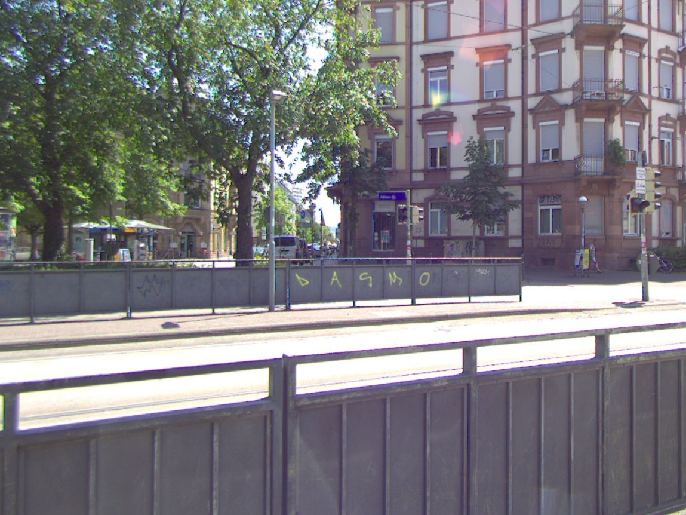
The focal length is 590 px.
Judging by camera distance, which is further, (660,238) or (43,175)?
(660,238)

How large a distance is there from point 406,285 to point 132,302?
547 cm

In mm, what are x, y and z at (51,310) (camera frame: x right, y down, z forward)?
(-4729, 827, 10482)

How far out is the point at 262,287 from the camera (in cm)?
1188

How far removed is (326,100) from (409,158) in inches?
708

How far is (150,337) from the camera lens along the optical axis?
9.19m

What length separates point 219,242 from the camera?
247 feet

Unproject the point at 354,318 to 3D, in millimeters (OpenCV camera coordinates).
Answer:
(235, 1029, 10479)

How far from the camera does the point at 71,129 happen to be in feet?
62.0

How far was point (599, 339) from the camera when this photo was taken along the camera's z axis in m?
8.37

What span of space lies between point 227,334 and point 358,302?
379 cm

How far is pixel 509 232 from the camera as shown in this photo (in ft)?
102

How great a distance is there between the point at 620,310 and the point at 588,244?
1730cm

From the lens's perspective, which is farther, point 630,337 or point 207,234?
point 207,234

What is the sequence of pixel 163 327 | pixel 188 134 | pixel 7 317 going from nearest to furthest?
pixel 163 327 → pixel 7 317 → pixel 188 134

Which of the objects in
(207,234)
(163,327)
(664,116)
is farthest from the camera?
(207,234)

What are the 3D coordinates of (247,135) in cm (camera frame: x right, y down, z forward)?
(-295, -370, 1902)

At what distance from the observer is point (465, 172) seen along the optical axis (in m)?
27.1

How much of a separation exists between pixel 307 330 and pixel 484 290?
17.8 ft

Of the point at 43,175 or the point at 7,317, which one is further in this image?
the point at 43,175

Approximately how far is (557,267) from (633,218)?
5730mm

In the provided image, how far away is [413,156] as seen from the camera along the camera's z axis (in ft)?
111

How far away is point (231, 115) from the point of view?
69.9ft
